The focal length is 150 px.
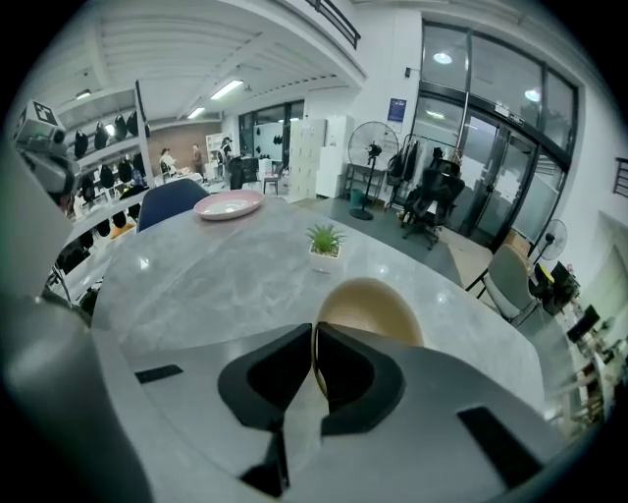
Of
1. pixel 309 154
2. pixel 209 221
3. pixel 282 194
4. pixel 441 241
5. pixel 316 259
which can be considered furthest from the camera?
pixel 282 194

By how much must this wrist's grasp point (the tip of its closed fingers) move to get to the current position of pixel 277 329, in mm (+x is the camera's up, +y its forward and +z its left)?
(-56, 83, 45)

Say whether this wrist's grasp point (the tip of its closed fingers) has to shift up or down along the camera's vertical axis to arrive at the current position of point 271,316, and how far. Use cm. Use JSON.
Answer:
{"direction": "down", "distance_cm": 4.4}

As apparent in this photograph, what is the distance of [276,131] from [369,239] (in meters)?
5.21

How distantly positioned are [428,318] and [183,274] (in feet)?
1.54

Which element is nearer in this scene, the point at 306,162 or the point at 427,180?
the point at 427,180

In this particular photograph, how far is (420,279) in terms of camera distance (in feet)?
0.93

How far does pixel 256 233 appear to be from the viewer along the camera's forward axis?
377mm

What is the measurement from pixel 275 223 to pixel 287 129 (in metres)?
4.75

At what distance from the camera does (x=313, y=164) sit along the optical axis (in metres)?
3.00

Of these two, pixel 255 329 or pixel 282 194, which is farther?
pixel 282 194

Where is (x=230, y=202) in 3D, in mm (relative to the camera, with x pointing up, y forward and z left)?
(187, 515, 327)

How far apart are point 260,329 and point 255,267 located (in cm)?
12.7

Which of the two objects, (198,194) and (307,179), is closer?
(198,194)

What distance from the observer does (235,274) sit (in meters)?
0.26

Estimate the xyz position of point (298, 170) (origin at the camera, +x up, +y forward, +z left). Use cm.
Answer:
(193.8, 330.1, 37.9)

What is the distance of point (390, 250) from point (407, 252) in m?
1.65

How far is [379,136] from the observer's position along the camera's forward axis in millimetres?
2333

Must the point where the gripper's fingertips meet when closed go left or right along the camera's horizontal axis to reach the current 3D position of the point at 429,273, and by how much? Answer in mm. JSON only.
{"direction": "right", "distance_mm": 281}

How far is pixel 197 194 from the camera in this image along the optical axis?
0.66m

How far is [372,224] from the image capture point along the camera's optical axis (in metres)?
2.23

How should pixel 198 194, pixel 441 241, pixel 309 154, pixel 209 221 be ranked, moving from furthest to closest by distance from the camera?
pixel 309 154, pixel 441 241, pixel 198 194, pixel 209 221

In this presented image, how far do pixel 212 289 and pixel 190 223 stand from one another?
0.33m

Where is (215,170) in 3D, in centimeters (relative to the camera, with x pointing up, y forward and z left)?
(310.1, 467.2, 381.2)

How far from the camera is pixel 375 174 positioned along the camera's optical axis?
2.74 meters

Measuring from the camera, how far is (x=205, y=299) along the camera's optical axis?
0.21 metres

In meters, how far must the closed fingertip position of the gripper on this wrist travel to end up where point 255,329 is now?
0.12
